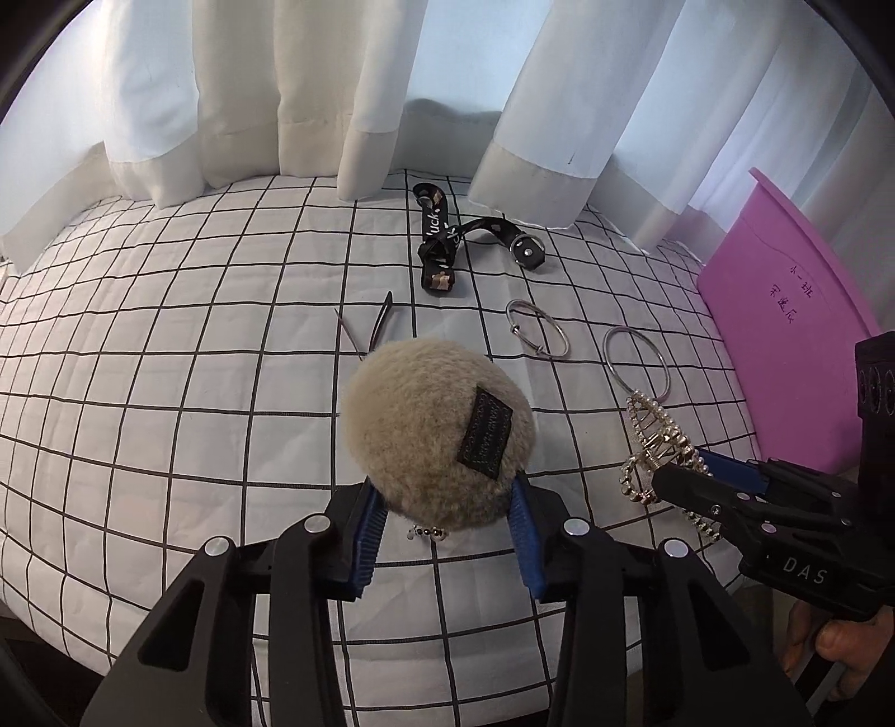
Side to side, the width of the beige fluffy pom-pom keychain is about 5.7 centimetres.
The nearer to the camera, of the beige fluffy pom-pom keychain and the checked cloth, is the beige fluffy pom-pom keychain.
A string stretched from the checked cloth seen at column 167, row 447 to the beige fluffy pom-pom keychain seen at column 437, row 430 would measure 16.0 centimetres.
